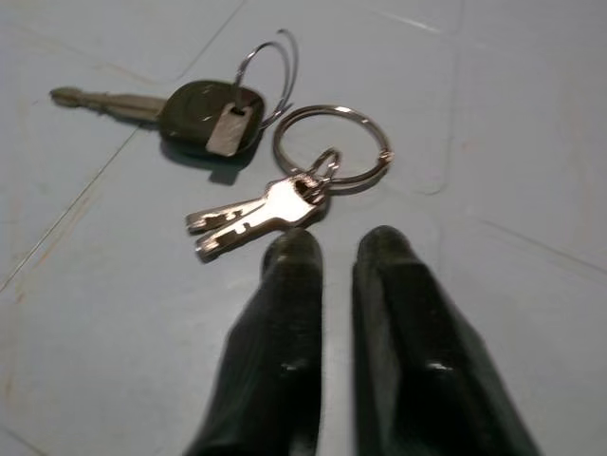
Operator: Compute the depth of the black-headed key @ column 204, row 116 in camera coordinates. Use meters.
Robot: About 0.121 m.
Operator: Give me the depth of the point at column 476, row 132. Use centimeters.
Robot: The point at column 476, row 132 sits about 14.9 cm away.
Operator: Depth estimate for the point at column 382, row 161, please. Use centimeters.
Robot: 13.3 cm.
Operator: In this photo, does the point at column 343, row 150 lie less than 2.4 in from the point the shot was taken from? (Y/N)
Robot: N.
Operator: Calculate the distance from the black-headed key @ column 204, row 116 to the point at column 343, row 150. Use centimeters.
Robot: About 4.8 cm apart.
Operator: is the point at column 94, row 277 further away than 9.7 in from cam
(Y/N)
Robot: N.
